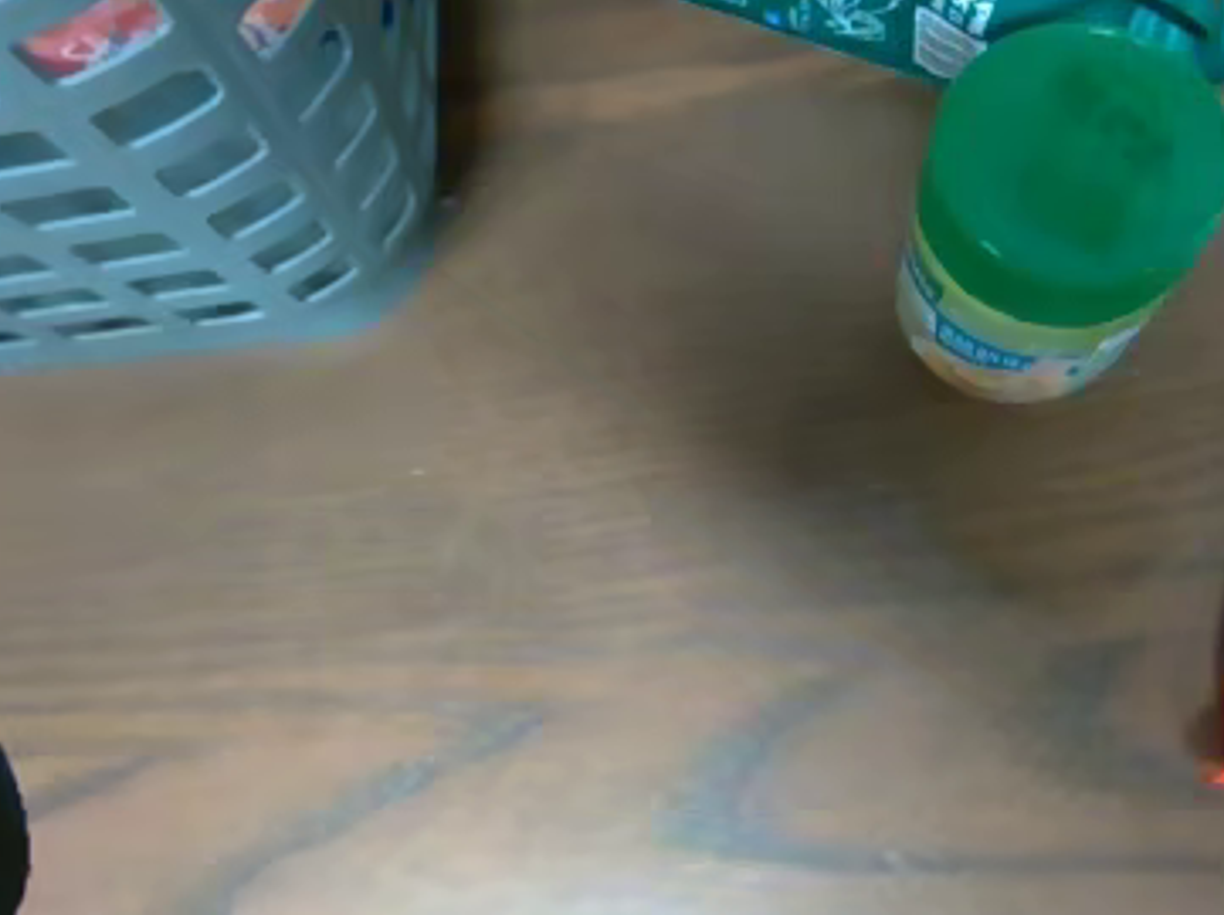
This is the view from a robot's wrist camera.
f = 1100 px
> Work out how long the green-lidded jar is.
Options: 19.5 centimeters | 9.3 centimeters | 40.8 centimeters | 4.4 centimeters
9.3 centimeters
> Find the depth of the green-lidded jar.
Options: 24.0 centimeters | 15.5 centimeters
24.0 centimeters
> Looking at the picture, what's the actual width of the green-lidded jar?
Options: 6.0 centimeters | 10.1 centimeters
6.0 centimeters
